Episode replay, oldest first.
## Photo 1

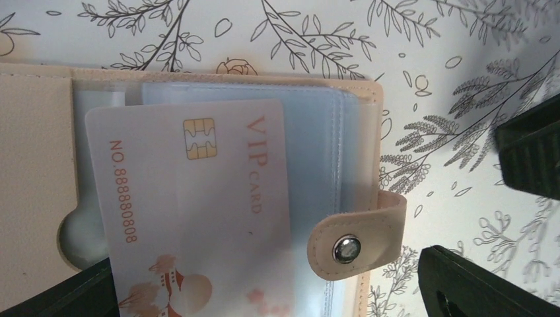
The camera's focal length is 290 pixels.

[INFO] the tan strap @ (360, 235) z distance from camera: 9 centimetres
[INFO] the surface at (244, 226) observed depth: 9 centimetres
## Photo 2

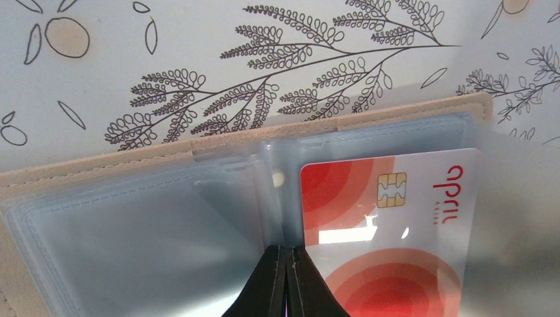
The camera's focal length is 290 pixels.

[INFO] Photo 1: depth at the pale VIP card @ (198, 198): 8 centimetres
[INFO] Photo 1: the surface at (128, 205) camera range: 7 centimetres
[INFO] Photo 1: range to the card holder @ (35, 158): 8 centimetres
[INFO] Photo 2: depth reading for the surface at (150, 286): 9 centimetres
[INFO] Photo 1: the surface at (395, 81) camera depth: 11 centimetres
